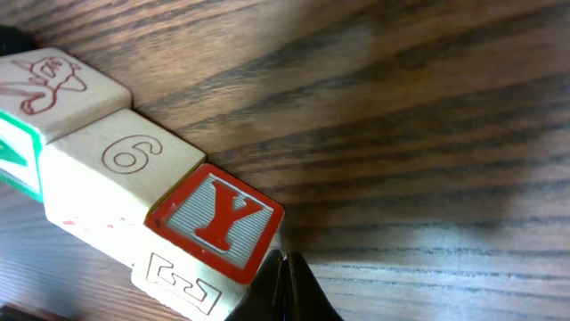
lateral gap to the pale block at pixel (113, 166)	4.5 centimetres left
the pale block at pixel (113, 166) depth estimate	7.7 centimetres
